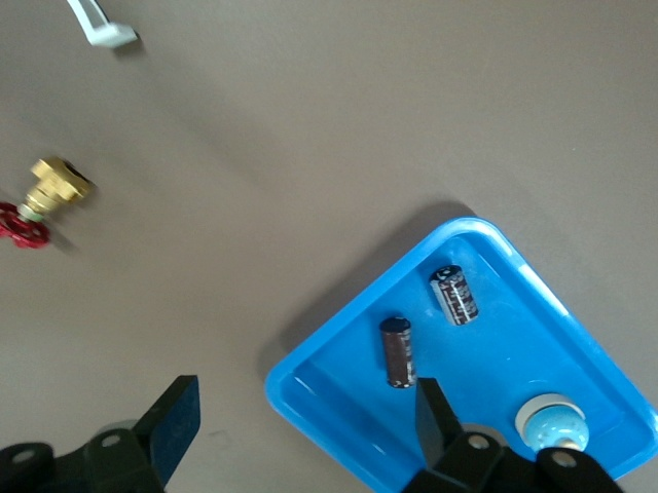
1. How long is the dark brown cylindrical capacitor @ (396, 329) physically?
6.7 centimetres
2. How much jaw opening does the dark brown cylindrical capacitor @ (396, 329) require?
2.3 centimetres
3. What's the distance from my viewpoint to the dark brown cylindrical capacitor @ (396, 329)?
35.8 centimetres
